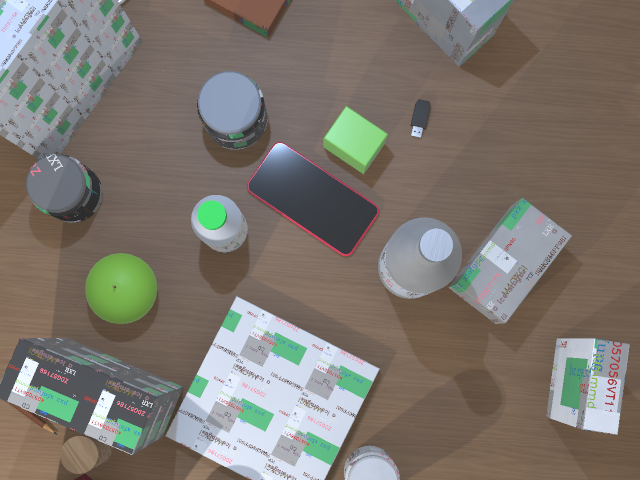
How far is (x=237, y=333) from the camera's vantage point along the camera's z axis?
1.264m

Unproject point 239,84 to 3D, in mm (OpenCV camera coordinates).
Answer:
(-89, -173, 1212)

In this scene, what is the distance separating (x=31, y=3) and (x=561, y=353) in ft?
2.253

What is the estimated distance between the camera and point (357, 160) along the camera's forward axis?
1.240 metres

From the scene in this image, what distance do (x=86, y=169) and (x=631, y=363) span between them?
0.670 m

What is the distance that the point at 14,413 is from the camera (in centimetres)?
127.7

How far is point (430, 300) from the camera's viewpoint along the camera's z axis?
4.224 feet

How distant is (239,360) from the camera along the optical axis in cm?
126.1

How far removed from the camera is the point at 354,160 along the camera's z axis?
49.23 inches

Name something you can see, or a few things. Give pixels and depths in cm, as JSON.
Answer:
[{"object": "block", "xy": [355, 140], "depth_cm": 124.1}, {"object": "phone", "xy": [312, 199], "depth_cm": 129.0}]

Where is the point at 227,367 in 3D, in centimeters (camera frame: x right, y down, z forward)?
(-10.7, 14.7, 126.0)

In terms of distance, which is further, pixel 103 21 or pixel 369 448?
pixel 369 448

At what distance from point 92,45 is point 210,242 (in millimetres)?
247

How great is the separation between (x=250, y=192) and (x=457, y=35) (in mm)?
301

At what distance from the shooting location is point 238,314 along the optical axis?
4.152 feet

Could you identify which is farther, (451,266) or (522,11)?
(522,11)

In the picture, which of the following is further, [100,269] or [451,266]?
[100,269]

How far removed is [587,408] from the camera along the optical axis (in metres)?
1.098
